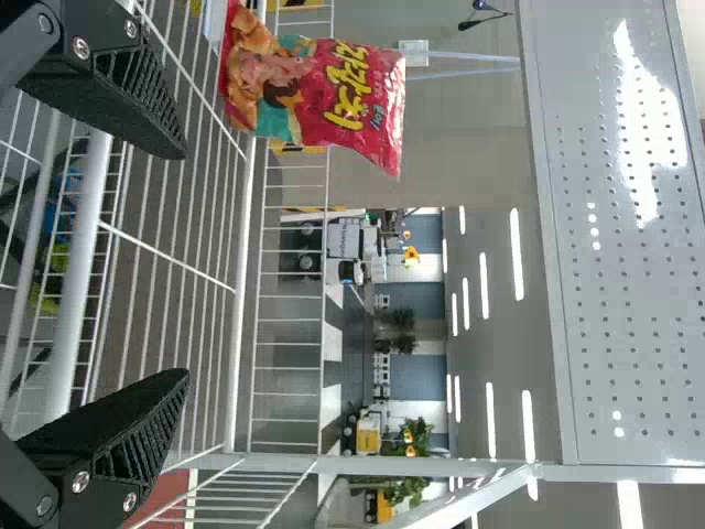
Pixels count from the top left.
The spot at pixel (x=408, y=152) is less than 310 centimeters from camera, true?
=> Yes
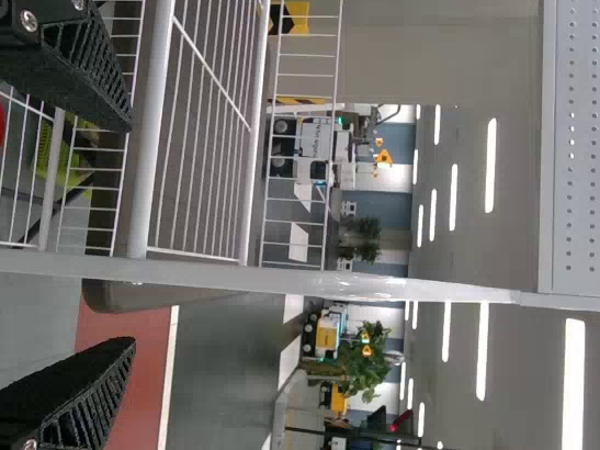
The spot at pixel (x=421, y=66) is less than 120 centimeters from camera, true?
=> No
